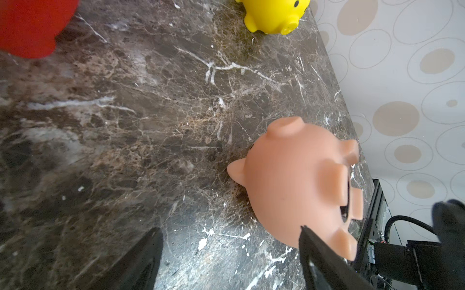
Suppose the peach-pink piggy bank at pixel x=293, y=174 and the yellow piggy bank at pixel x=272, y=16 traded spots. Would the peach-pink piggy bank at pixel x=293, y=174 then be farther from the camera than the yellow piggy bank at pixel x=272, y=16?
yes
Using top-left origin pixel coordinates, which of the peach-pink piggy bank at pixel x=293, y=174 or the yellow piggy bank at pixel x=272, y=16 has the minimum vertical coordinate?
the yellow piggy bank
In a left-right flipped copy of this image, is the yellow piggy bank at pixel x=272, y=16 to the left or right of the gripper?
left
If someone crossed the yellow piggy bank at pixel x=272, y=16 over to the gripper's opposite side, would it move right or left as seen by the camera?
left
